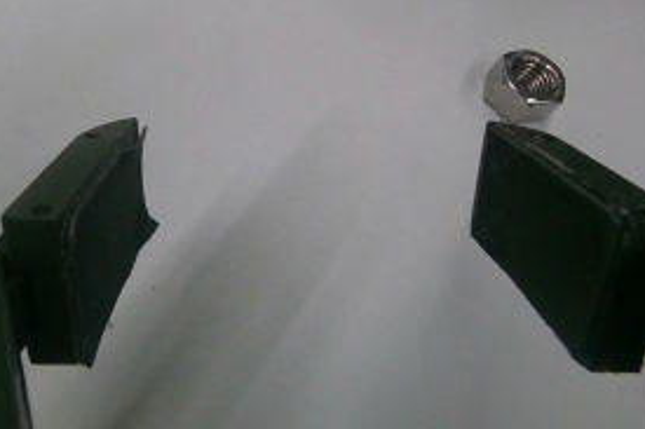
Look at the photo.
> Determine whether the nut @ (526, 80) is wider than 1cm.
yep
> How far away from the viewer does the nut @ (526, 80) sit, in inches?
6.3in
